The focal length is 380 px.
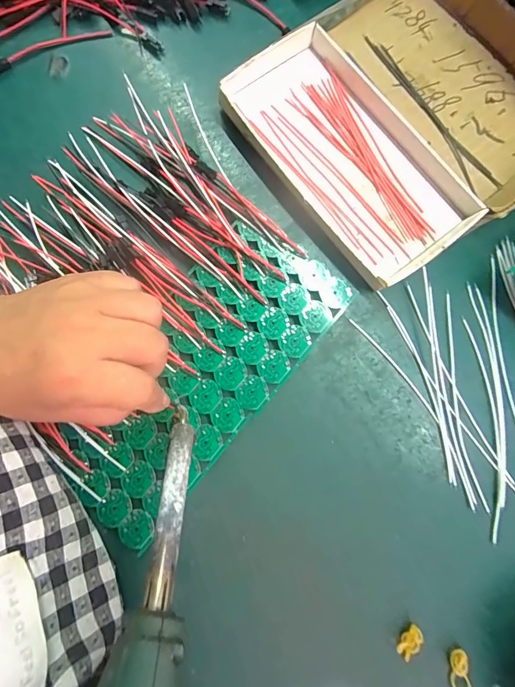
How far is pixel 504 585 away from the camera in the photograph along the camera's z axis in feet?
0.898

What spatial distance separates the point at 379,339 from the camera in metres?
0.275

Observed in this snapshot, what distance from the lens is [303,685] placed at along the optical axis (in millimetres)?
263

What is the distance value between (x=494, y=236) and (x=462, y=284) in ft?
0.142

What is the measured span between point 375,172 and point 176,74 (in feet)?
0.568

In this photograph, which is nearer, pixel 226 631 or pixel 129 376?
pixel 129 376

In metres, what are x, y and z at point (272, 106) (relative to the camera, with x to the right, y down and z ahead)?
(0.010, -0.182, 0.270)

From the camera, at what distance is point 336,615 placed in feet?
0.873

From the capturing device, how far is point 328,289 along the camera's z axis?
0.265 metres

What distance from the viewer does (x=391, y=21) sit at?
0.911ft

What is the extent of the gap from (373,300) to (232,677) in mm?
250

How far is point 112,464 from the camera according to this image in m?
0.251

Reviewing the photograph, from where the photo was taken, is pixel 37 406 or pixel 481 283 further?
pixel 481 283

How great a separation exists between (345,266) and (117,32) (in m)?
0.262

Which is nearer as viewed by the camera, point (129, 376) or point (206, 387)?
point (129, 376)

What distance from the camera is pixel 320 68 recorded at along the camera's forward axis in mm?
274

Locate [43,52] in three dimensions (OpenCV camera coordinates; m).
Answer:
(-0.172, -0.235, 0.265)

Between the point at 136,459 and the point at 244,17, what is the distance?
0.345 meters

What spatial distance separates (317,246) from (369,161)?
0.074 meters

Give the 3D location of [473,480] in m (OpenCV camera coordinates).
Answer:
(0.138, 0.084, 0.274)

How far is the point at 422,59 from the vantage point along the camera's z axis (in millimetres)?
278
